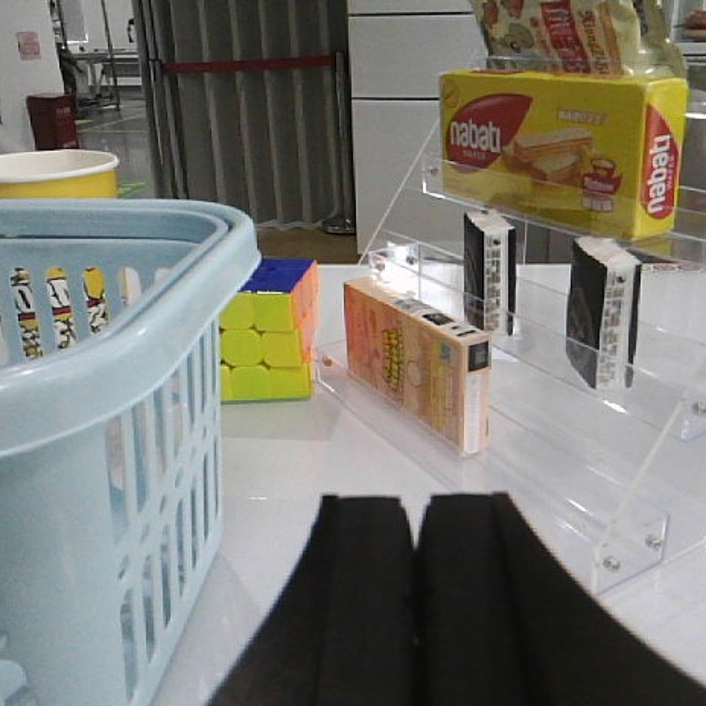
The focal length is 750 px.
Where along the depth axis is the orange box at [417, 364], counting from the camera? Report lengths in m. 0.512 m
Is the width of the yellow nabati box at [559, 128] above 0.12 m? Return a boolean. false
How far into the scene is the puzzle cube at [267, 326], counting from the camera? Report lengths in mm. 551 mm
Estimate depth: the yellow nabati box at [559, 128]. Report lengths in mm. 472 mm
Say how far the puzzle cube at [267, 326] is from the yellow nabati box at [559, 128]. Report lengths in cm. 24.5 cm
